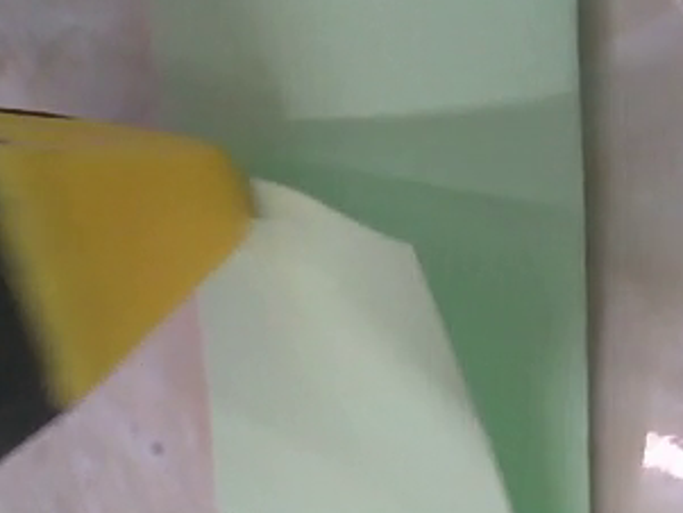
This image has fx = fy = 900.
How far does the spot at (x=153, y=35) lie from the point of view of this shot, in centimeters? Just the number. 17.9
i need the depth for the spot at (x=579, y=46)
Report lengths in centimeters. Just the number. 11.1
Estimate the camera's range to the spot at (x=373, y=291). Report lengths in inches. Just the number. 5.8
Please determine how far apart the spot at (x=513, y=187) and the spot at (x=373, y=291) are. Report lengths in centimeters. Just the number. 3.5
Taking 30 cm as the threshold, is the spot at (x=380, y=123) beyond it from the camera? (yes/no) no
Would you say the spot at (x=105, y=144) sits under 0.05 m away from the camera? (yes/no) no
